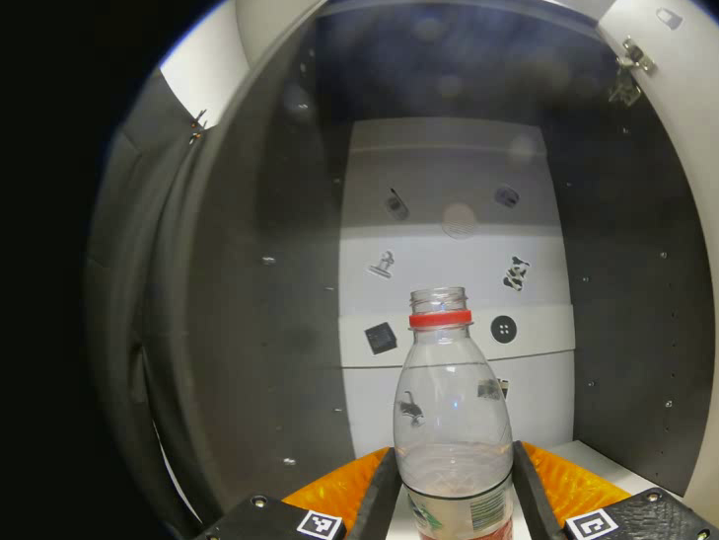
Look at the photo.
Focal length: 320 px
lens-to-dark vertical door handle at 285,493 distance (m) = Not found.
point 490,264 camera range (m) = 0.432
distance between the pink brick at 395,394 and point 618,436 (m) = No pink brick visible.
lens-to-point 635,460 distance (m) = 0.178
